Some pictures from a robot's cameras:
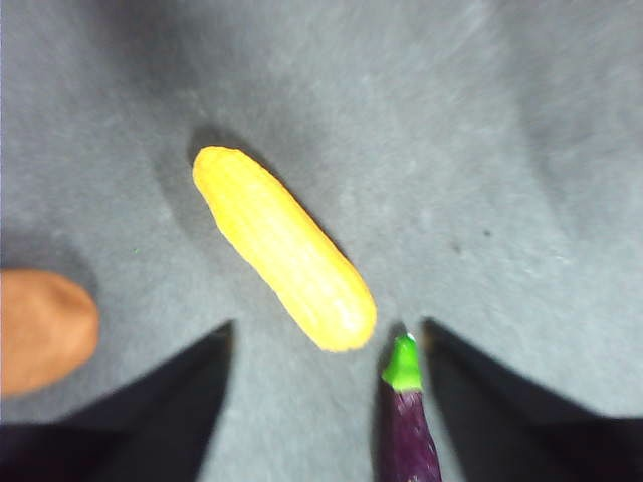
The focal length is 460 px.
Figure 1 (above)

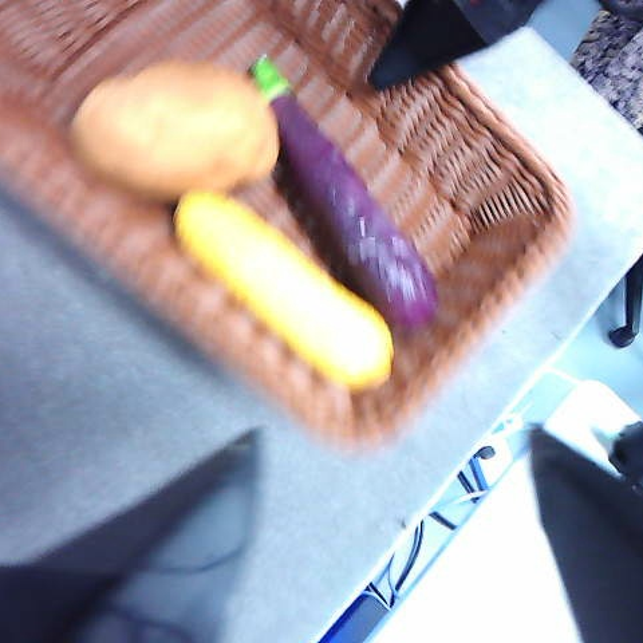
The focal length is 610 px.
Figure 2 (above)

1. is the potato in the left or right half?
Left.
